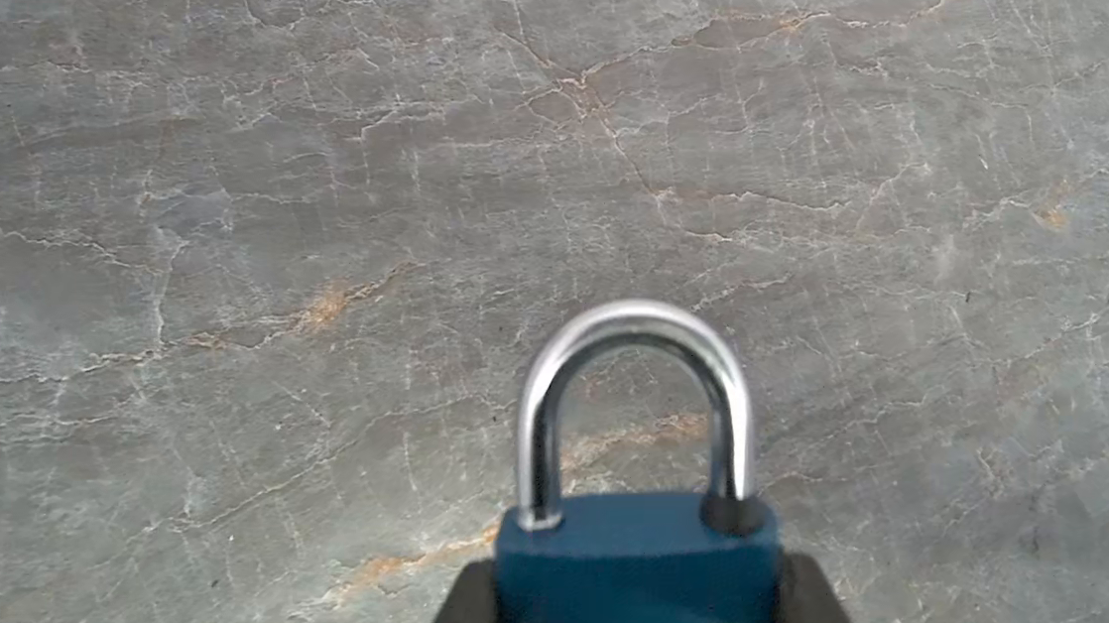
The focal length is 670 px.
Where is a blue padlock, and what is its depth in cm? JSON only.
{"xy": [635, 584], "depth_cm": 8.2}
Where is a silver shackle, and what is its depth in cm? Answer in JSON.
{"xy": [622, 323], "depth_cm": 8.6}
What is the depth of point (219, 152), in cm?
28.9
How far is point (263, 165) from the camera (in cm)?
29.1
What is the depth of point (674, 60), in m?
0.35
